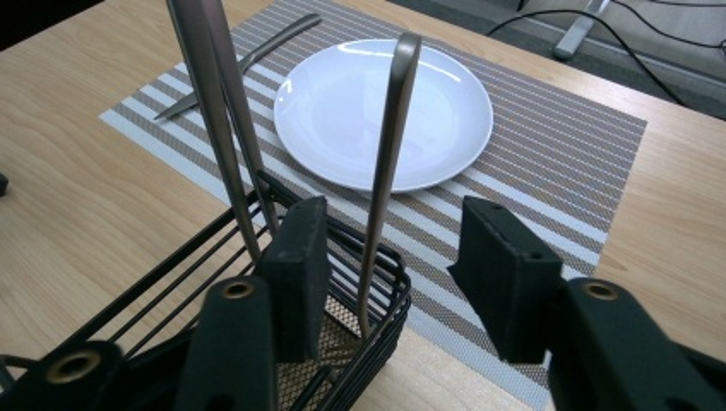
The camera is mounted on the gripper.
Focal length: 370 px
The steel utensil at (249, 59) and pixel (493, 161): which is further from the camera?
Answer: The steel utensil at (249, 59)
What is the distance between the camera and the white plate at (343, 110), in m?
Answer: Roughly 0.361 m
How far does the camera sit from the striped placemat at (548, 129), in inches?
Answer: Roughly 13.9 in
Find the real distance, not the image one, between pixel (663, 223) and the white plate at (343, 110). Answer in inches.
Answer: Roughly 11.4 in
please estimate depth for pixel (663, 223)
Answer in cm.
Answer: Roughly 29.6 cm
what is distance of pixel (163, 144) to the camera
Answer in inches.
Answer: Roughly 13.5 in
